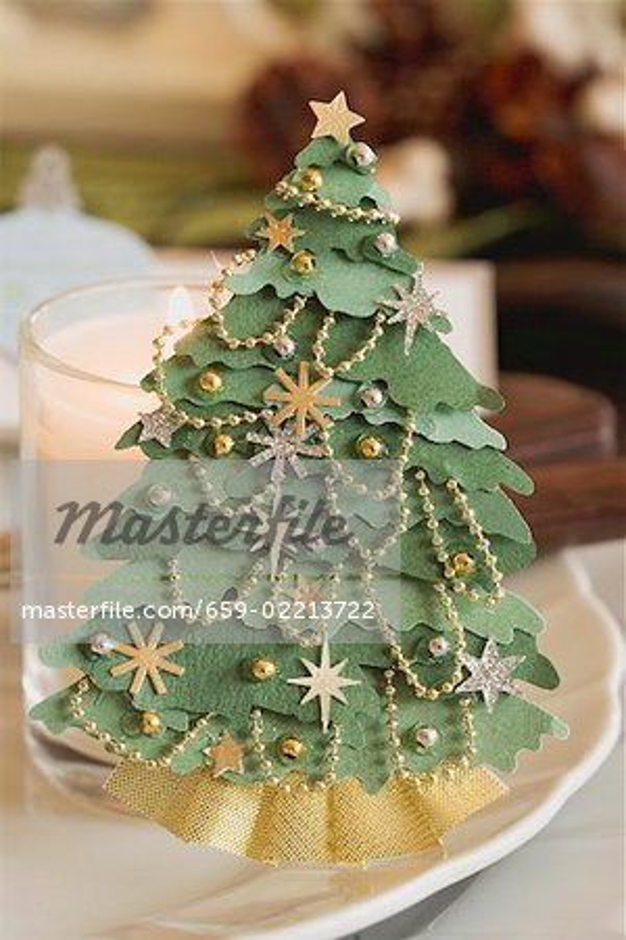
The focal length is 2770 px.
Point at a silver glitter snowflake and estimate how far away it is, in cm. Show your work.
Location: (414, 308)
Edge pixels: (405, 354), (420, 266)
Span in pixels = √((420 - 405)² + (354 - 266)²) = 89 px
Real span ≈ 1.6 cm
Depth = focal length × real span / span in pixels = 2770 × 1.6 / 89 = 49.8 cm
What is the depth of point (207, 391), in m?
0.489
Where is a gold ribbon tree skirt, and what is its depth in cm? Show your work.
Location: (305, 815)
Edge pixels: (105, 786), (501, 794)
Span in pixels = √((501 - 105)² + (794 - 786)²) = 396 px
Real span ≈ 7.3 cm
Depth = focal length × real span / span in pixels = 2770 × 7.3 / 396 = 51.1 cm
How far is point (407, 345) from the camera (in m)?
0.492
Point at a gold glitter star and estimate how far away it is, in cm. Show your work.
Location: (324, 684)
Edge pixels: (324, 640), (326, 730)
Span in pixels = √((326 - 324)² + (730 - 640)²) = 90 px
Real span ≈ 1.6 cm
Depth = focal length × real span / span in pixels = 2770 × 1.6 / 90 = 49.2 cm
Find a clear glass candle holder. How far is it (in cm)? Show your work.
Location: (74, 441)
Edge pixels: (40, 767), (107, 283)
Span in pixels = √((107 - 40)² + (767 - 283)²) = 489 px
Real span ≈ 10.0 cm
Depth = focal length × real span / span in pixels = 2770 × 10.0 / 489 = 56.6 cm
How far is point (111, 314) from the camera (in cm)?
59.0
